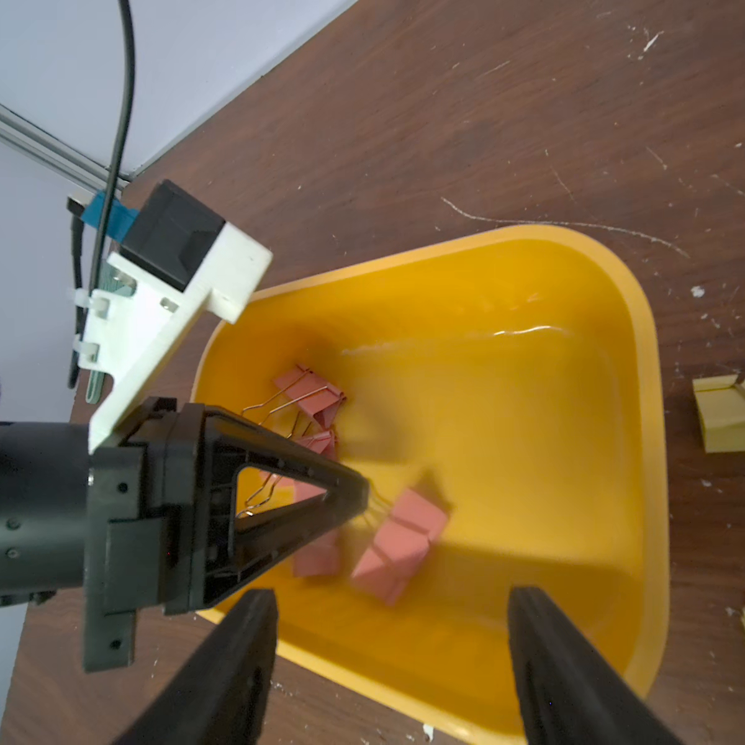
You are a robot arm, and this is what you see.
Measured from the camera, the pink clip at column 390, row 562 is 8.6 inches away.
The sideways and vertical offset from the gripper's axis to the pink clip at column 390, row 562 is 0.3 inches right and 3.6 inches down.
